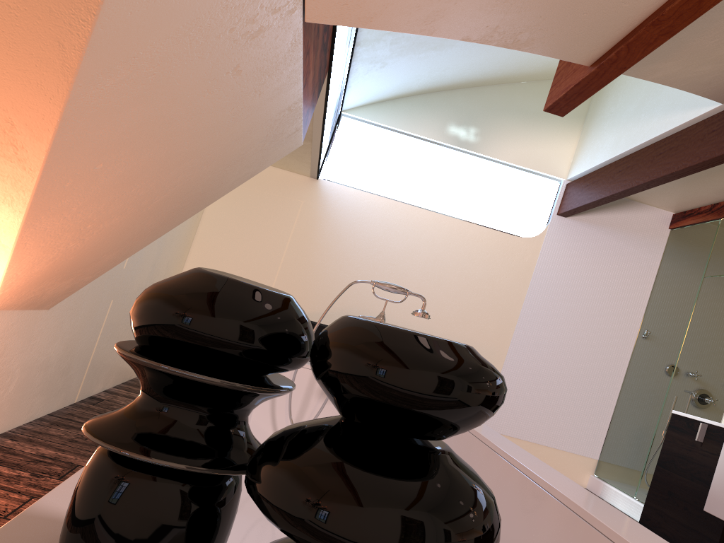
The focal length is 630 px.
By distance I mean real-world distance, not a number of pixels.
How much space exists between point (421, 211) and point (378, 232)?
16.1 inches

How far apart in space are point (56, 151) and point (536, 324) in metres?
4.57

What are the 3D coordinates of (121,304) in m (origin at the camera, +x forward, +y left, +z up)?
(3.75, 1.44, -0.05)

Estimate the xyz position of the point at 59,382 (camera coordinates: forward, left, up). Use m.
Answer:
(3.14, 1.52, -0.43)

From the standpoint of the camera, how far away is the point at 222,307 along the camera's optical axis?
375 mm

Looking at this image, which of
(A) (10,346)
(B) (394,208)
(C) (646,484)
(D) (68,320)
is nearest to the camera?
(A) (10,346)

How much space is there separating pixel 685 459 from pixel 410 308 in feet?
10.6

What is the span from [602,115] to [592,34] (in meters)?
3.24

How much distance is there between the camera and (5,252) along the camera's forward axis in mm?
1829

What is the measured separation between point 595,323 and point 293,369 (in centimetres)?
544

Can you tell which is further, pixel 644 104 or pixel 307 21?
pixel 644 104

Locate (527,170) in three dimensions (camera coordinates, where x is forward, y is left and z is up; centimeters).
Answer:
(546, -144, 110)

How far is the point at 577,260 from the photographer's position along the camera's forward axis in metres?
5.44

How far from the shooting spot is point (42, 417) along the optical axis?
10.0ft

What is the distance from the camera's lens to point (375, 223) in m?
5.29

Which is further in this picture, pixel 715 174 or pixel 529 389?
pixel 529 389

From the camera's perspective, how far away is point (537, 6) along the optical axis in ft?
6.18

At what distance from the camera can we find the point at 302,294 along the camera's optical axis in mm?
5211

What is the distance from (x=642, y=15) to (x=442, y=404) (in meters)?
2.20

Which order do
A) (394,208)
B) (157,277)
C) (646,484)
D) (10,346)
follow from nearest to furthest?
(10,346)
(157,277)
(646,484)
(394,208)

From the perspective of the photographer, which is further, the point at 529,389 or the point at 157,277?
the point at 529,389

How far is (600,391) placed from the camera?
17.9 ft

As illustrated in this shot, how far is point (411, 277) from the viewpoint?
17.4 ft
